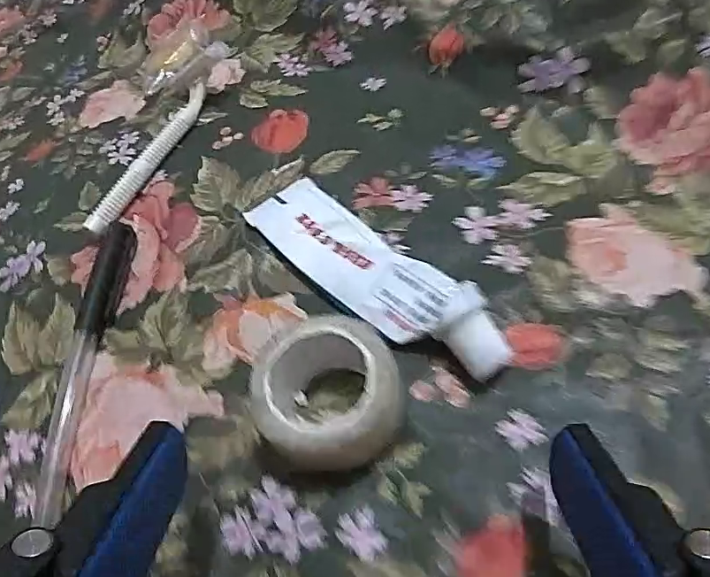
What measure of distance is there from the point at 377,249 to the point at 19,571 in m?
0.133

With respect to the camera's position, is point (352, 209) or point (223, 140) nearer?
point (352, 209)

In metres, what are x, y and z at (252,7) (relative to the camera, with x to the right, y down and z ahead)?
(-0.057, -0.154, 0.269)

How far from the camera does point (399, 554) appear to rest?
12.4 cm

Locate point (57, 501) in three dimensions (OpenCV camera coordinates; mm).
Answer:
(-94, 67, 144)

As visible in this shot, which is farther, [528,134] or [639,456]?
[528,134]

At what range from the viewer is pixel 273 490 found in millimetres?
138

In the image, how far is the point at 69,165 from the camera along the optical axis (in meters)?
0.243

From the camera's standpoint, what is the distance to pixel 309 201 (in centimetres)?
18.9

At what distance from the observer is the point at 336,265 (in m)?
0.170

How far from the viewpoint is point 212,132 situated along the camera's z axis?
0.744ft

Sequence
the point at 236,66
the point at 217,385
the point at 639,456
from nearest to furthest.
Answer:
the point at 639,456, the point at 217,385, the point at 236,66

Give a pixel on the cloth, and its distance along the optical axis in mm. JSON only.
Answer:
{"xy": [688, 236], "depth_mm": 159}

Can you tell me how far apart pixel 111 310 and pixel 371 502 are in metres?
0.113

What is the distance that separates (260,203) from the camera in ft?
0.648

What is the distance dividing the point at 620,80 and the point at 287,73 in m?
0.150

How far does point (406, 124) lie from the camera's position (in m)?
0.209

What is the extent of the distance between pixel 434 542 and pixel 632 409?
64mm

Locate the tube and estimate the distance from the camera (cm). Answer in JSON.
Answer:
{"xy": [379, 273], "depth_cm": 16.3}

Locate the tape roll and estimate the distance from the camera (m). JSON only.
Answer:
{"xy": [326, 392], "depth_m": 0.151}

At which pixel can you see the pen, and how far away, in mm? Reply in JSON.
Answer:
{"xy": [87, 326], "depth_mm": 174}
